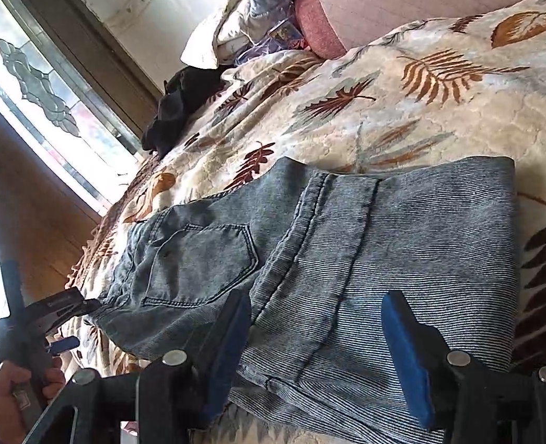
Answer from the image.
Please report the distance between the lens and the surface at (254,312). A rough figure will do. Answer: 22 cm
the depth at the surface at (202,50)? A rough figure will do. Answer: 79 cm
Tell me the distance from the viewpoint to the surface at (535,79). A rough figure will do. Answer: 21 cm
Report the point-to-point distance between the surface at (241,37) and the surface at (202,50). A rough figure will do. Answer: 13 cm
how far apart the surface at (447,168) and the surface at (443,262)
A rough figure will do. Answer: 7 cm
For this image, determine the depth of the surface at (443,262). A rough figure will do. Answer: 17 cm
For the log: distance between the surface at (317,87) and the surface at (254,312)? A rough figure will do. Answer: 44 cm
